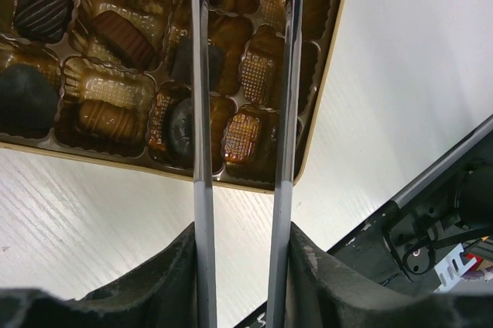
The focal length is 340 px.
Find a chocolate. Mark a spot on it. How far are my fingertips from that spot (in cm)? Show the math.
Where the fingertips would meet: pixel (243, 228), depth ~ 14.9 cm
Chocolate: pixel (120, 35), depth ~ 17.5 cm
Ahead = object depth - fingertip depth = 17.5 - 14.9 = 2.6 cm
Right of the fingertips ~ -6.5 cm
Down from the fingertips ~ -9.8 cm
Straight-line distance = sqrt(ahead**2 + right**2 + down**2) = sqrt(2.6**2 + (-6.5)**2 + (-9.8)**2) = 12.0 cm
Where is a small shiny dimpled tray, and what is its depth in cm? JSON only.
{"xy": [56, 75], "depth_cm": 16.8}
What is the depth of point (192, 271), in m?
0.106
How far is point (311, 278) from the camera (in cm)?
8.5
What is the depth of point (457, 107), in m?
0.309
